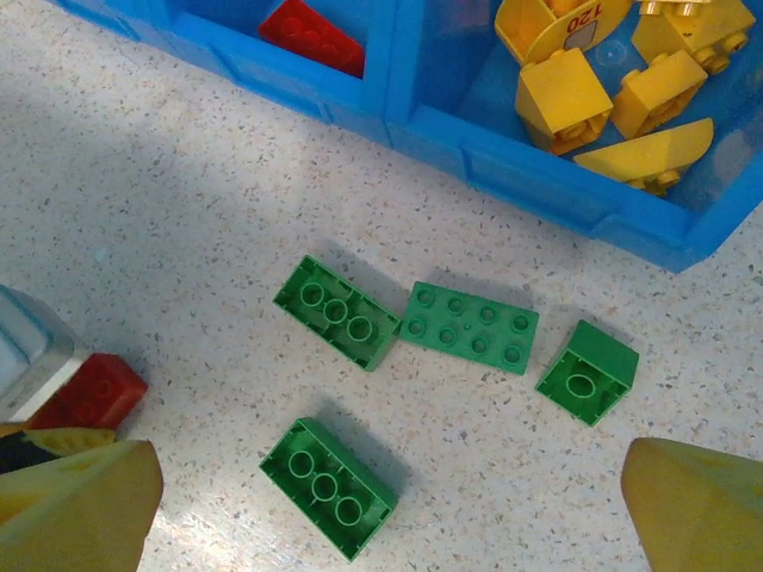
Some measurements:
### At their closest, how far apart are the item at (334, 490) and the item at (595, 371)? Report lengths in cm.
9 cm.

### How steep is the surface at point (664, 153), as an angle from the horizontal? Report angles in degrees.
6°.

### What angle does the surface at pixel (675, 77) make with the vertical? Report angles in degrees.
86°.

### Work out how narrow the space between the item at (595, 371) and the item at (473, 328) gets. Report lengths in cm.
1 cm.

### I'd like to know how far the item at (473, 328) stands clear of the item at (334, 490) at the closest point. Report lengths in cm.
6 cm.

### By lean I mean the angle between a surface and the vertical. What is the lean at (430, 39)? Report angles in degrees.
2°.

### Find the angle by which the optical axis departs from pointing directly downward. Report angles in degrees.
17°.

